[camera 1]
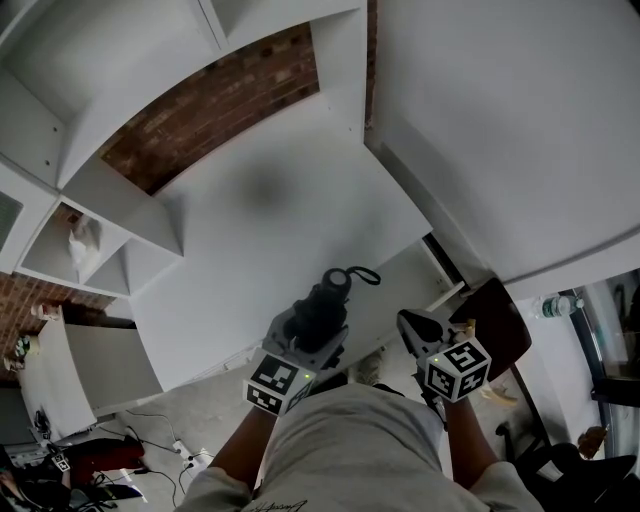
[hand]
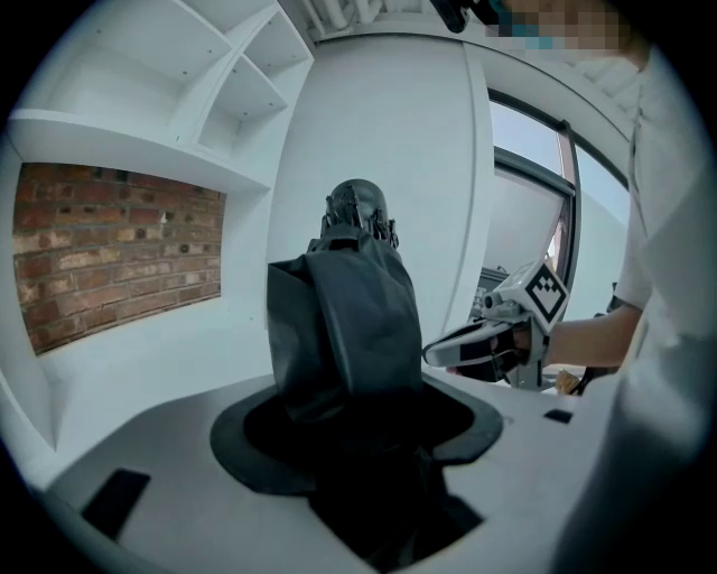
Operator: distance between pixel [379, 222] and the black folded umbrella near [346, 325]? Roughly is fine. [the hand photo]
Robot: 72 mm
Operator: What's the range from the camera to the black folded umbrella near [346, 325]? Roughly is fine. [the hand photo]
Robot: 66 mm
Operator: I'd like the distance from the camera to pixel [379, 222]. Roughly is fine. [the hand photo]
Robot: 105 mm
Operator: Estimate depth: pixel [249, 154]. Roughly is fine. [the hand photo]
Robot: 457 mm
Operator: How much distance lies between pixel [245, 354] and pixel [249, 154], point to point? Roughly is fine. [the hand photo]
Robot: 689 mm
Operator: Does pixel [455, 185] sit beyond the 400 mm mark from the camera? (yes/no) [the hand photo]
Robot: yes
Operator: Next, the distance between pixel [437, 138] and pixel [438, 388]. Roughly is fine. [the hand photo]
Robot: 1023 mm
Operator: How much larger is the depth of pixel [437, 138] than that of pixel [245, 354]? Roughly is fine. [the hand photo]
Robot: 204 mm
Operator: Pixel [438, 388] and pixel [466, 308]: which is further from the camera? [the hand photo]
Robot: pixel [466, 308]
